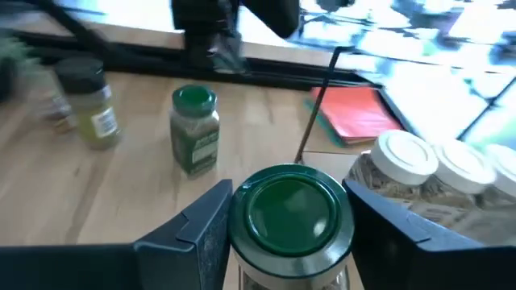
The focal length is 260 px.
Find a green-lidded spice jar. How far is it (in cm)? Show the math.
Location: (194, 116)
Edge pixels: (171, 131), (218, 128)
Size in pixels = √((218 − 171)² + (131 − 128)²) = 47 px
Actual size ≈ 5.2 cm
Distance from the camera = focal length × actual size ÷ size in pixels = 260 × 5.2 ÷ 47 = 28.8 cm
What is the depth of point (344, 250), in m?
0.08
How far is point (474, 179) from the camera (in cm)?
18.2
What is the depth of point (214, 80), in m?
0.48
